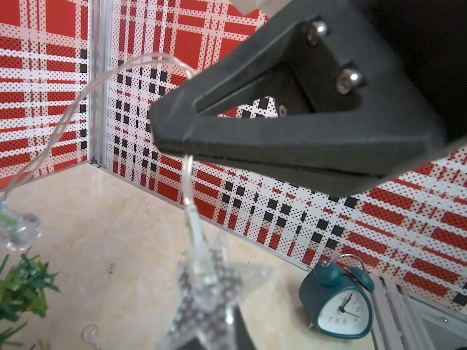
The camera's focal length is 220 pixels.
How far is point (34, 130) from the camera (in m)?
0.530
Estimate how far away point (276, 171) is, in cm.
7.6
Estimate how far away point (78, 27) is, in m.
0.542
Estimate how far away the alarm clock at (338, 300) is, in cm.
30.6
